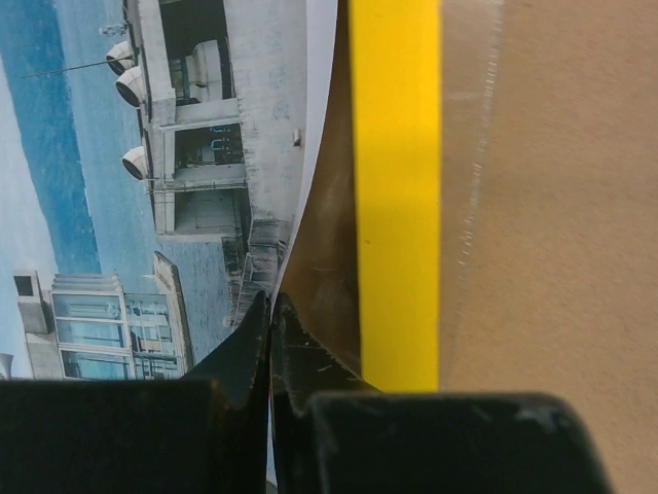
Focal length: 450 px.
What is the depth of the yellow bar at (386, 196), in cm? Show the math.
Actual size ~ 2.1 cm
Edge pixels: (356, 196), (439, 196)
Size in pixels = 439 - 356 = 83 px
Distance from the camera = focal length * actual size / size in pixels = 450 * 2.1 / 83 = 11.4 cm
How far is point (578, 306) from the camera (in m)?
0.121
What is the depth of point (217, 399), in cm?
3.7
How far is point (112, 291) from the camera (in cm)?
16.9
